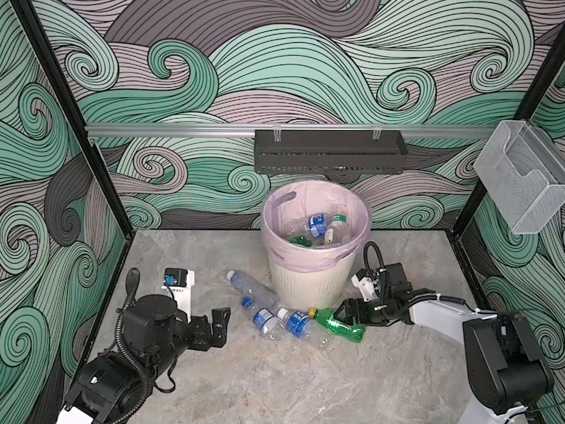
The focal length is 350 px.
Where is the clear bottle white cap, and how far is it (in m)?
(250, 287), 1.025 m
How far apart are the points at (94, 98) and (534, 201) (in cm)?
110.9
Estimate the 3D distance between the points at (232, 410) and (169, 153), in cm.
75.3
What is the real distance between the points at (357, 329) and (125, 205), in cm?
86.7
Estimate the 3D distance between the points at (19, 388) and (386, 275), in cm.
85.1
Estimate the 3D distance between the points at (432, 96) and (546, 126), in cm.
28.8
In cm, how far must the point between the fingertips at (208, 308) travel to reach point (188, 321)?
10.5
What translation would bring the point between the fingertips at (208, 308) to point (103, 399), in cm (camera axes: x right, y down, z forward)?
-7.8, 7.6, -26.2
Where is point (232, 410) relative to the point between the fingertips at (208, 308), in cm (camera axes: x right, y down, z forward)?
3.0, 27.0, 14.9
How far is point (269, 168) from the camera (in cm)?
105.7
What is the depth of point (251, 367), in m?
0.914
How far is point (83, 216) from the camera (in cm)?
100.2
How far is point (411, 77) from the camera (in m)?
0.873
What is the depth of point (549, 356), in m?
0.870
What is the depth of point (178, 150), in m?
1.040
